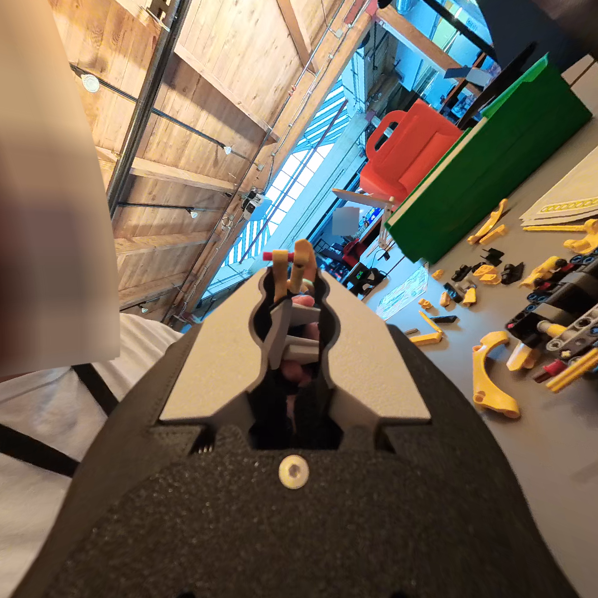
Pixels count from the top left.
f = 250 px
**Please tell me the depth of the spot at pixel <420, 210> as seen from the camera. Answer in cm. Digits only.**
41.2

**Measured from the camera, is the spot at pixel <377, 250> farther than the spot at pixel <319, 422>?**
yes

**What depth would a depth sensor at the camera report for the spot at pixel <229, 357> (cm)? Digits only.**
8.0

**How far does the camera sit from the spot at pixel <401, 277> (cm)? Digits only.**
56.5

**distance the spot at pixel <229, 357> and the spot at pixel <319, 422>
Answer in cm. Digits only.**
6.4

